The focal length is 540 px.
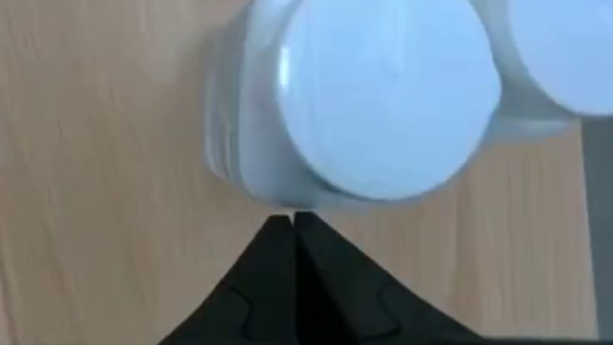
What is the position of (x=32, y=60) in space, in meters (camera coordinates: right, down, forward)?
(-0.148, -0.060, 0.268)

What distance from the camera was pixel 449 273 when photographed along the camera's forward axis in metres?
0.371

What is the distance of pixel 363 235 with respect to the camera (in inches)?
13.61

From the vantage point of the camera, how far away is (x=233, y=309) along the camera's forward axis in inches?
2.61

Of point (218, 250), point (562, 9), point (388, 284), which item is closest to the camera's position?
point (388, 284)

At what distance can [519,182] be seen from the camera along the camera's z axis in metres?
0.385

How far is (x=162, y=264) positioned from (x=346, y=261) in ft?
0.789

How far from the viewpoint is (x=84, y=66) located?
0.912 ft

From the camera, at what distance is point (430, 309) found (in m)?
0.068

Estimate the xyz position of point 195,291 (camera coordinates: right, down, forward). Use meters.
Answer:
(-0.066, 0.070, 0.311)

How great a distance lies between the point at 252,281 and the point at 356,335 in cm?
1.8

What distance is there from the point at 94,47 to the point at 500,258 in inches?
11.67

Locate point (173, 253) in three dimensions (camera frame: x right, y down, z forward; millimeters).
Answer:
(-78, 47, 305)

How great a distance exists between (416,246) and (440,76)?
10.88 inches

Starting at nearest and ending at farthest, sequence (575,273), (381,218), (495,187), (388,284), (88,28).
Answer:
(388,284)
(88,28)
(381,218)
(495,187)
(575,273)

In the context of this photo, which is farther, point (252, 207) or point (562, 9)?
point (252, 207)

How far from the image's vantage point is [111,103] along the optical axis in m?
0.285

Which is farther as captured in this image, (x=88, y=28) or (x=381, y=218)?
(x=381, y=218)

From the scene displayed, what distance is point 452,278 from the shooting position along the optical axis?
1.221 feet

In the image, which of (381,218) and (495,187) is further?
(495,187)

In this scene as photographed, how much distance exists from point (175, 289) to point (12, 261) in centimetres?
9.2

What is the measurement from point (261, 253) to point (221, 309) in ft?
0.062

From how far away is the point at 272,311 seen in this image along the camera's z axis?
0.219 feet
